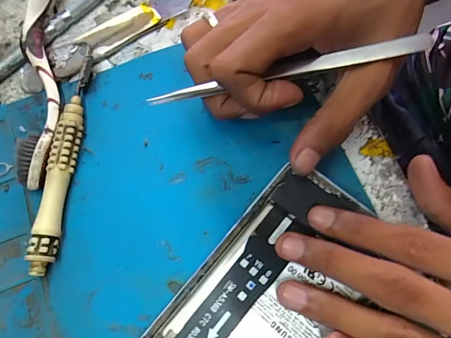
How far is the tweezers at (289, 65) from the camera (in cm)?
16.3
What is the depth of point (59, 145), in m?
0.178
